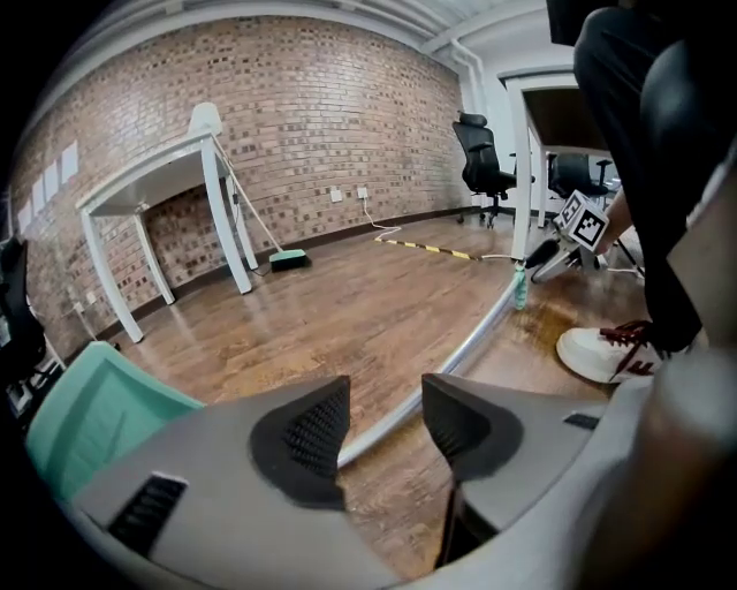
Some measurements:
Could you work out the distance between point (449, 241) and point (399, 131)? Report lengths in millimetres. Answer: 1312 millimetres
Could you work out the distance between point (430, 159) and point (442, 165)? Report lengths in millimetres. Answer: 231 millimetres
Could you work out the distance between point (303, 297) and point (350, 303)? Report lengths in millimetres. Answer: 186 millimetres
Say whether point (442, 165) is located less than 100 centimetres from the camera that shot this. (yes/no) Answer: No
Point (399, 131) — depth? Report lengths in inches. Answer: 51.3 inches
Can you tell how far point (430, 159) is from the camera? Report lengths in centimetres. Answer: 159.6 centimetres
